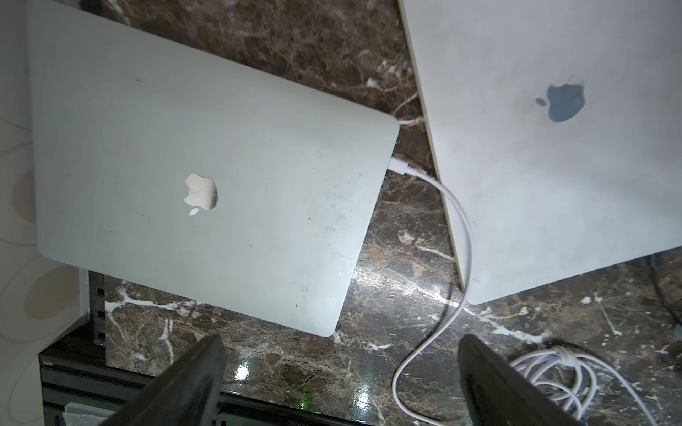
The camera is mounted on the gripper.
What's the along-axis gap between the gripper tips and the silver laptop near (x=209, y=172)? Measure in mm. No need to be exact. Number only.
140
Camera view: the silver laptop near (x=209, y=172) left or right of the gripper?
left
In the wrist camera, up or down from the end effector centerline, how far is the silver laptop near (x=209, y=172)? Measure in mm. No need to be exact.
up 23
